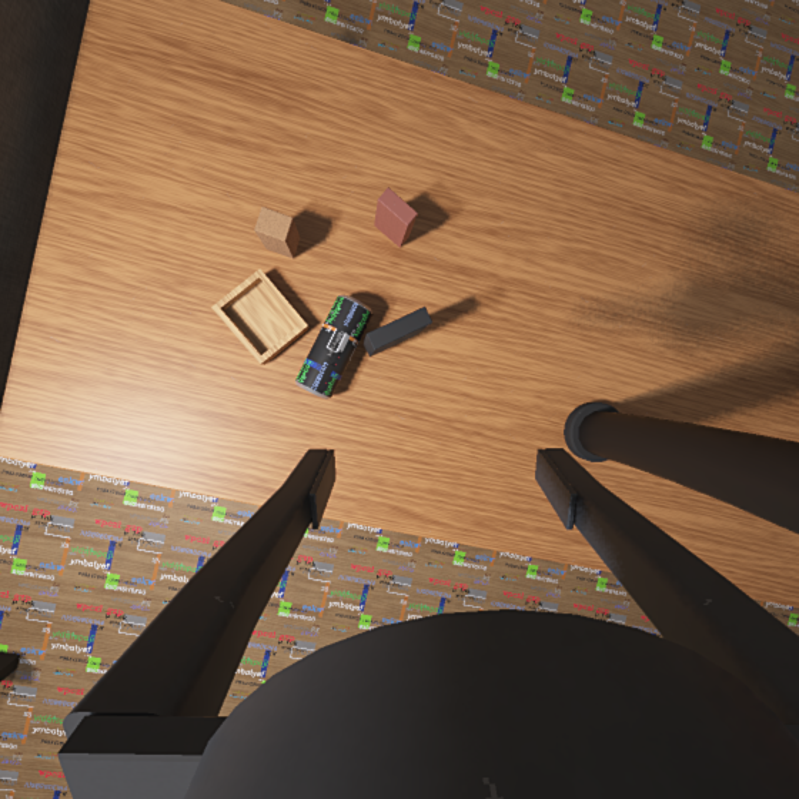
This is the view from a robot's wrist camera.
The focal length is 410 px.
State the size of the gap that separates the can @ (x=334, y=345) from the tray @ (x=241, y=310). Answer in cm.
2 centimetres
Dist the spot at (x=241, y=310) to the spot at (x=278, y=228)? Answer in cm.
12 centimetres
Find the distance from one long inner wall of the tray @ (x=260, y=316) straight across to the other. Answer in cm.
7 centimetres
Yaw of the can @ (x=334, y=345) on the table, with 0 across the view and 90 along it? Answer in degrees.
63°
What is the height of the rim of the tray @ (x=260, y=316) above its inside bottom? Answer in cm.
2 centimetres
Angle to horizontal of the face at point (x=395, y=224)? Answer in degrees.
89°
